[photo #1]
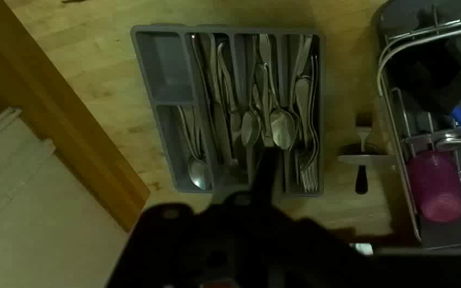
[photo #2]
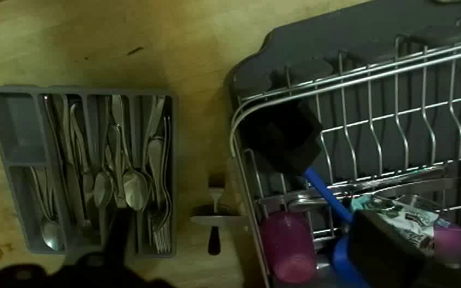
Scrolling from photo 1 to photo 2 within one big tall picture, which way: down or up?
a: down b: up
b

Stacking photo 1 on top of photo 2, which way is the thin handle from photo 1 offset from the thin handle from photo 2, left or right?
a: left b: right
b

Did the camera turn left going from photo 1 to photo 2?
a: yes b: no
b

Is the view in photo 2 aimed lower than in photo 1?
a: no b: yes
a

